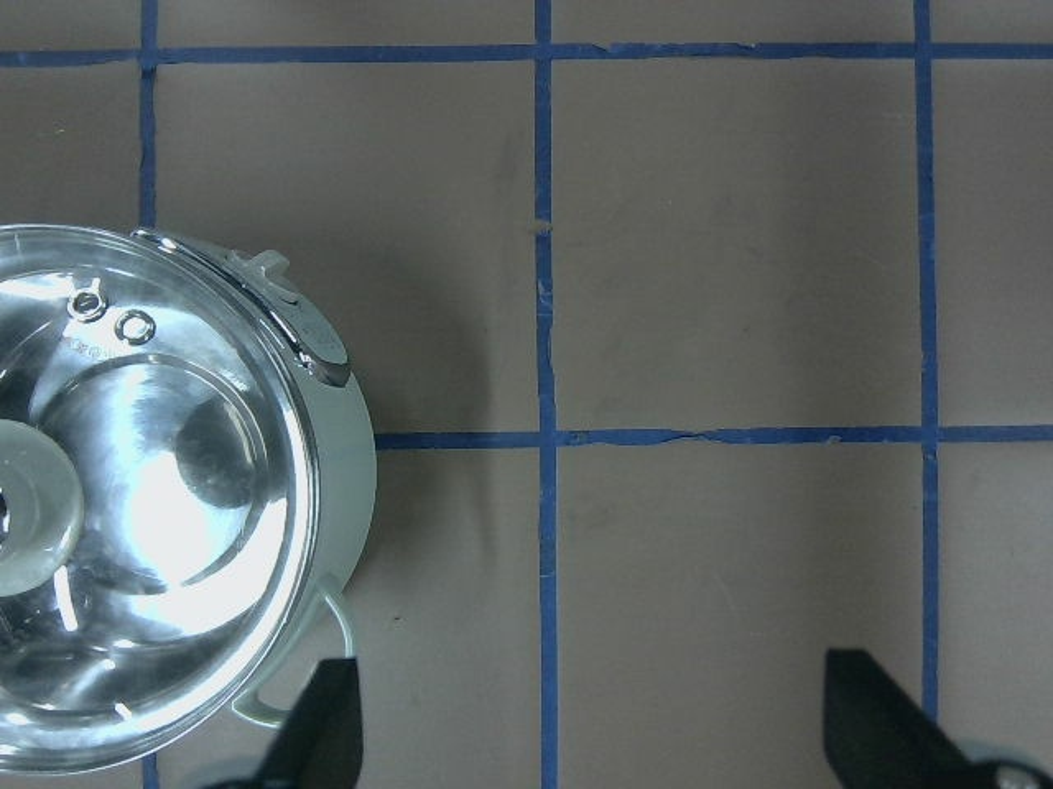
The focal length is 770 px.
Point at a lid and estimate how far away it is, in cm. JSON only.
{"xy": [158, 467], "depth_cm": 40.2}
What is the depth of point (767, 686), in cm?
47.1
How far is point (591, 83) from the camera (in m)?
0.470
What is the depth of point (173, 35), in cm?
46.7
